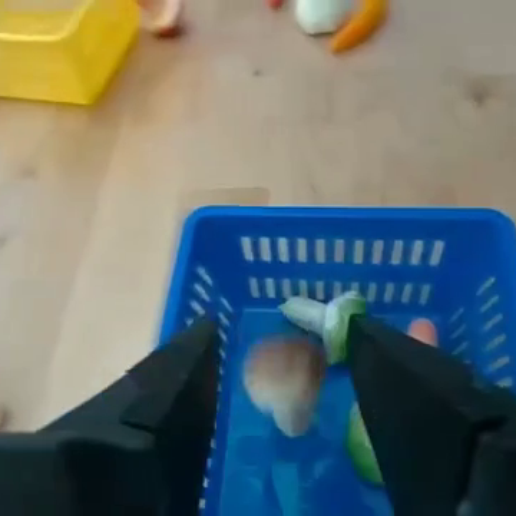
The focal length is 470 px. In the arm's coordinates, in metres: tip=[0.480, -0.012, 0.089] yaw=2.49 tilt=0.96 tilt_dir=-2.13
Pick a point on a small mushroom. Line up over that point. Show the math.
Small mushroom: at (285, 360)
Going straight down, the gripper lands at: (294, 397)
Error right in the image ≈ -0.001 m
Error up in the image ≈ 0.012 m
Image right, in the arm's axes = (cos(yaw), sin(yaw)) = (cos(2.49), sin(2.49)) = (-0.795, 0.606)
Image up, in the arm's axes = (-sin(yaw), cos(yaw)) = (-0.606, -0.795)
Move = error right × image right + error up × image up = -0.001 × (-0.795, 0.606) + 0.012 × (-0.606, -0.795) = (-0.006, -0.010) m
Goal = tip + move = (0.480, -0.012) + (-0.006, -0.010) = (0.474, -0.022) m
Distance to move = √((-0.006)² + (-0.010)²) = 0.012 m
Already lined up (within 0.02 m)? 0.012 < 0.02, so yes
